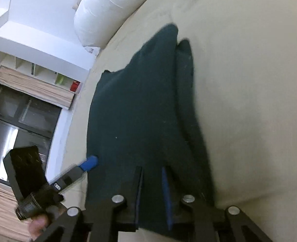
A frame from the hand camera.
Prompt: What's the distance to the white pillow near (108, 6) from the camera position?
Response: 83.0cm from the camera.

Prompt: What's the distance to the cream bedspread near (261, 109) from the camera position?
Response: 9.3cm from the camera.

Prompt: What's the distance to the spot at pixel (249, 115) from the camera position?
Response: 10.0cm from the camera.

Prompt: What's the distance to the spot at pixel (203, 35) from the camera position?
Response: 18.6cm from the camera.

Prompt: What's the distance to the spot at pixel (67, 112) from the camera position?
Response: 242.7cm from the camera.

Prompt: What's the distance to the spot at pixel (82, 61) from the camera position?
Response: 193.9cm from the camera.

